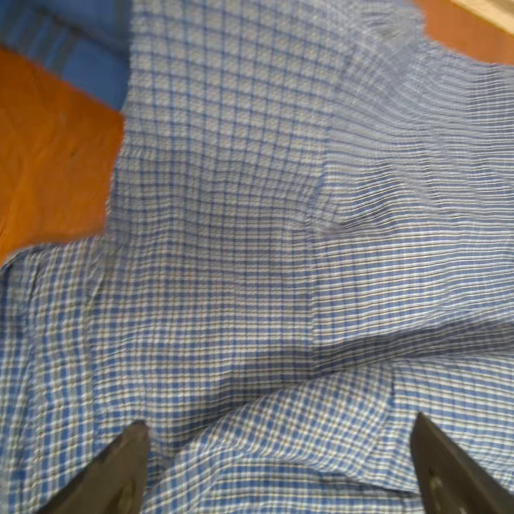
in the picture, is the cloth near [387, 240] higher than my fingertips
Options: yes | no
yes
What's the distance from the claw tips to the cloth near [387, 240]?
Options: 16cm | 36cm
16cm
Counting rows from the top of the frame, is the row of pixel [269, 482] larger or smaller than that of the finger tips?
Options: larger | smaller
larger
